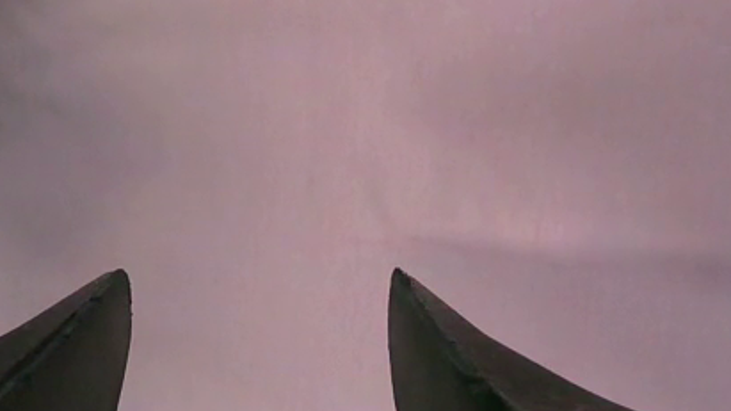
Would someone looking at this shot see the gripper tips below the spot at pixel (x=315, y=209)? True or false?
True.
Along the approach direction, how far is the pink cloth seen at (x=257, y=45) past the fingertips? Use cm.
11.7 cm in the pointing direction.
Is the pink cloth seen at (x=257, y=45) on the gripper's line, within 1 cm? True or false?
false
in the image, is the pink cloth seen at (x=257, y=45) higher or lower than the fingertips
The pink cloth seen at (x=257, y=45) is higher in the image.
